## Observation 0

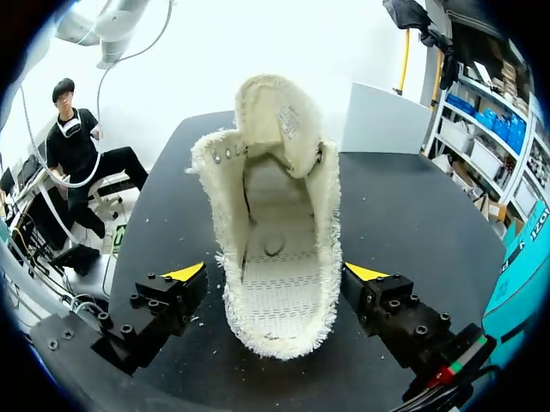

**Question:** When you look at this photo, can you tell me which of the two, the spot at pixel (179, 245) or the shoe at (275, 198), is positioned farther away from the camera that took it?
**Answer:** The shoe at (275, 198).

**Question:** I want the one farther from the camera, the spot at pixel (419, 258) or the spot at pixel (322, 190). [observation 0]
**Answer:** The spot at pixel (419, 258).

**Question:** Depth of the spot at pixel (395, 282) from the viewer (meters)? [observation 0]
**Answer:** 0.066 meters.

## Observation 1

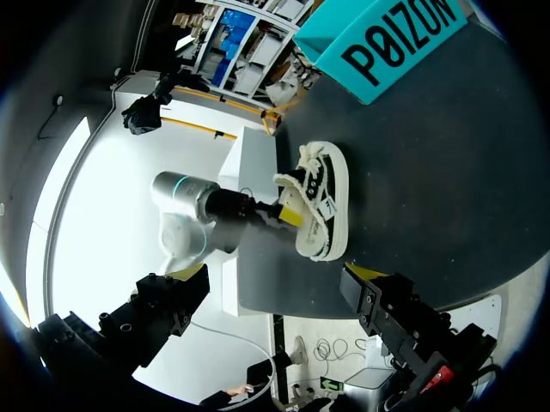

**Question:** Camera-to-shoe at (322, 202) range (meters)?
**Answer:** 0.315 meters.

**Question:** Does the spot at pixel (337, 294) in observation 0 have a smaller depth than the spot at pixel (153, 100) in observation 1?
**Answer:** Yes.

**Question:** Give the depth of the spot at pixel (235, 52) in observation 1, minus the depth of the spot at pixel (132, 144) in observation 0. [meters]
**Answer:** 0.317 meters.

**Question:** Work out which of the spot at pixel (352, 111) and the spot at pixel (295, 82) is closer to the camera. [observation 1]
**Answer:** The spot at pixel (352, 111).

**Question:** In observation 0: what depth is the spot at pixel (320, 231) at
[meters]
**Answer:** 0.106 meters.

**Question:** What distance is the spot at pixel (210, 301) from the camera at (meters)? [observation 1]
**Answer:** 1.380 meters.

